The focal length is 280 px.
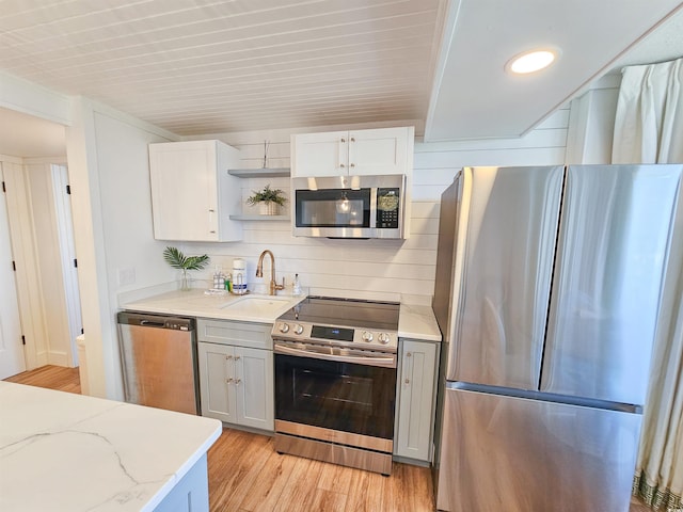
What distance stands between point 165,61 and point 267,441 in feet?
8.11

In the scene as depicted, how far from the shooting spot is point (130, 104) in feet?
6.60

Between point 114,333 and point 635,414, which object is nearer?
point 635,414

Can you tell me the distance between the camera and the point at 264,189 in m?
2.52

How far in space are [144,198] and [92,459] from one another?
2170 millimetres

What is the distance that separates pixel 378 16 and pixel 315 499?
2.44m

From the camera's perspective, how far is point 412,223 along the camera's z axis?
226 centimetres

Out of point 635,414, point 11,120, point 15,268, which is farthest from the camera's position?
point 15,268

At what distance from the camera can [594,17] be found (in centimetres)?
93

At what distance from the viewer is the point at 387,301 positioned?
2.36m

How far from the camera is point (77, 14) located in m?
1.16

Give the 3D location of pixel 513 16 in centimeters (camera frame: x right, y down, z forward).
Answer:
(56, -78, 92)

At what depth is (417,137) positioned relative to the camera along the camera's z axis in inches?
86.2

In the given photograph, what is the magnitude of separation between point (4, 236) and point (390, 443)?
3961 mm

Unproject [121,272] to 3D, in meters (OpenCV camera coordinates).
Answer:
(-1.70, 0.13, 2.19)

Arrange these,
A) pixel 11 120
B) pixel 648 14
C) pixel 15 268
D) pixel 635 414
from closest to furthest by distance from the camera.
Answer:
1. pixel 648 14
2. pixel 635 414
3. pixel 11 120
4. pixel 15 268

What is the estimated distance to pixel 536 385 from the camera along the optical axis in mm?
1363

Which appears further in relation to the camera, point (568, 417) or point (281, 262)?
point (281, 262)

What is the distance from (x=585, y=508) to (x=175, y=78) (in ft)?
10.4

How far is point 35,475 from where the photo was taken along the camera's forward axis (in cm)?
67

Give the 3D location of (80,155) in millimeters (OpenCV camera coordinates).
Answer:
(-1776, -687, 1931)

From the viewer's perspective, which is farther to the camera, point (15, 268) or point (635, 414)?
point (15, 268)

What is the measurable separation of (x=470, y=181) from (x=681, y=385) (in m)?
1.59
